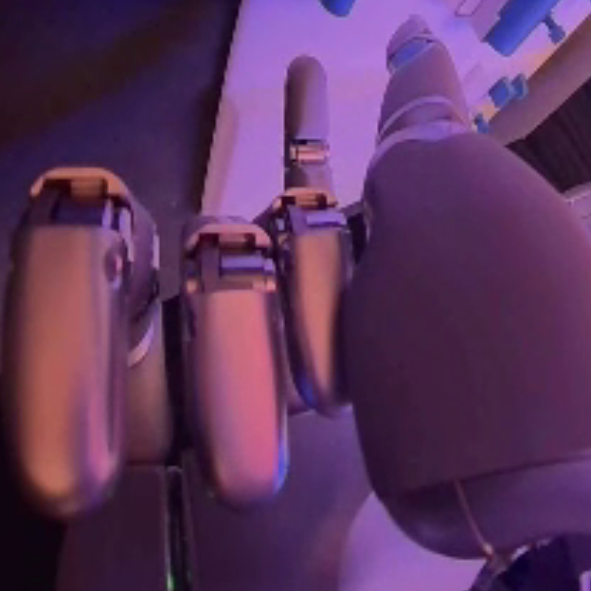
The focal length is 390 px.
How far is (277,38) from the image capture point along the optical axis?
145mm

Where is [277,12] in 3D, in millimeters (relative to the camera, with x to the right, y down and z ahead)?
(-10, -87, 132)

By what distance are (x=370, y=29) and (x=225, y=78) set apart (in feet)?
0.244

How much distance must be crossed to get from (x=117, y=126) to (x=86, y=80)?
29 mm

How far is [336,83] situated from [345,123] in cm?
4.8

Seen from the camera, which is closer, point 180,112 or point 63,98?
point 63,98

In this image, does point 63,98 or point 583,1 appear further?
point 583,1

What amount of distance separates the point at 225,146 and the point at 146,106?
0.186ft

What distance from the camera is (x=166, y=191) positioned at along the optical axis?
21.4cm

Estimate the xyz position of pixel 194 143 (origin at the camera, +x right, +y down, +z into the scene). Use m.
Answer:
(-0.053, -0.060, 0.188)

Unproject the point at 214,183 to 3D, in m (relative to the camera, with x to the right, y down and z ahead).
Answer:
(-0.050, -0.053, 0.228)

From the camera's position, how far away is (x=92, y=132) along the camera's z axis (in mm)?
146

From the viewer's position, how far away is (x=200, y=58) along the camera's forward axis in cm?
14.0

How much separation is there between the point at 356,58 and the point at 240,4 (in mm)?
79

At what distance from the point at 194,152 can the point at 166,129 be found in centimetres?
2.8

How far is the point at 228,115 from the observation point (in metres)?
0.177

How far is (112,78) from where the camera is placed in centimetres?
12.8

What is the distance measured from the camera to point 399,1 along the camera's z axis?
153 mm

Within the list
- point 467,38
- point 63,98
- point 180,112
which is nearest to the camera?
point 63,98

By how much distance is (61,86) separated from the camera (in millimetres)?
119

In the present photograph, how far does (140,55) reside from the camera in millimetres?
125

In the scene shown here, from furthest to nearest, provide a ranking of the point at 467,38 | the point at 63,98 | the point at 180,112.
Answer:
the point at 467,38 > the point at 180,112 > the point at 63,98
